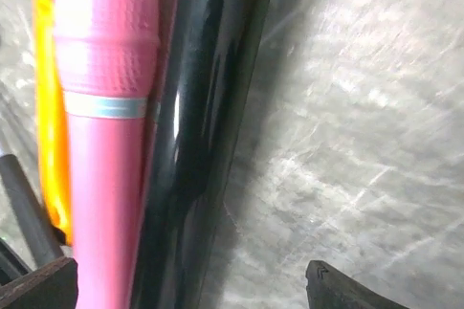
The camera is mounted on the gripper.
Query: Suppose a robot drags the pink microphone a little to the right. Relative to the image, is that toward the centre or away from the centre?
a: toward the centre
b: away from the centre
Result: a
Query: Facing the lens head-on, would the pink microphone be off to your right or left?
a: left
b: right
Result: b
